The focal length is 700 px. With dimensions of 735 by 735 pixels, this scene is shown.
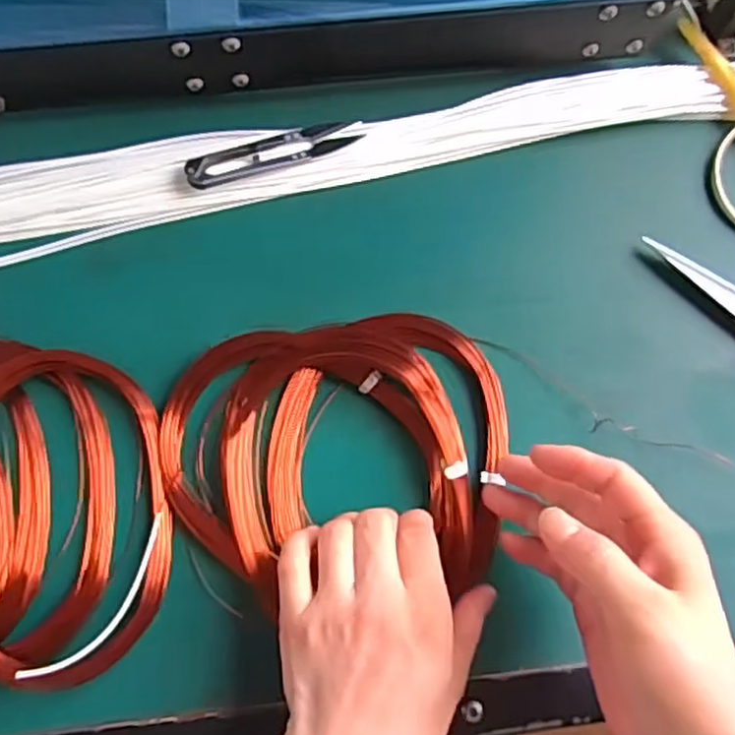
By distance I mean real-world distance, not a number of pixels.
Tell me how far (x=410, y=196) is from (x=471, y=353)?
0.329 feet

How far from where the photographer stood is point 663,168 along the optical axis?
0.414 metres

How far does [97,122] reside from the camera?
43.9 centimetres

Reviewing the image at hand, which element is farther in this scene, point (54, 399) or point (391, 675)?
point (54, 399)

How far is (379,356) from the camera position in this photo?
0.367 metres

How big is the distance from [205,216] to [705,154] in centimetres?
29.9

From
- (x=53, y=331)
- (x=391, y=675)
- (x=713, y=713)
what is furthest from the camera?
(x=53, y=331)

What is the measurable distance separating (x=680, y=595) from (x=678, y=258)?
0.213 meters

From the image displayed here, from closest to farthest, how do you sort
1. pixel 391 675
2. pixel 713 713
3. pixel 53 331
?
pixel 713 713, pixel 391 675, pixel 53 331

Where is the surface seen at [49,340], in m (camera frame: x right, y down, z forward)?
(-0.176, -0.014, 0.392)

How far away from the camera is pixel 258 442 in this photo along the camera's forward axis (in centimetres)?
37.0

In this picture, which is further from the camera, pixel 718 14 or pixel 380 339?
pixel 718 14

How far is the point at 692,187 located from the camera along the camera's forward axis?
0.415 metres

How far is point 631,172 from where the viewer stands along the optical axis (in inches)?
16.08

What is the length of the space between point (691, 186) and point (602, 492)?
22.3 centimetres

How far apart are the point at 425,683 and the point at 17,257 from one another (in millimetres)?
316

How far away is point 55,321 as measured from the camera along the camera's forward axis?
0.395 m

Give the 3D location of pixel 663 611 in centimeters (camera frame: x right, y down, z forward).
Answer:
(10.5, 8.7, 24.3)

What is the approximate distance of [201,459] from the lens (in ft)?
1.209

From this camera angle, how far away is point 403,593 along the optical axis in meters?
0.300

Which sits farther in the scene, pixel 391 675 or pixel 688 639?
pixel 391 675

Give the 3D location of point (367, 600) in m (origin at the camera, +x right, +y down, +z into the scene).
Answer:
(0.000, 0.100, 0.297)

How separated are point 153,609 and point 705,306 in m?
0.337
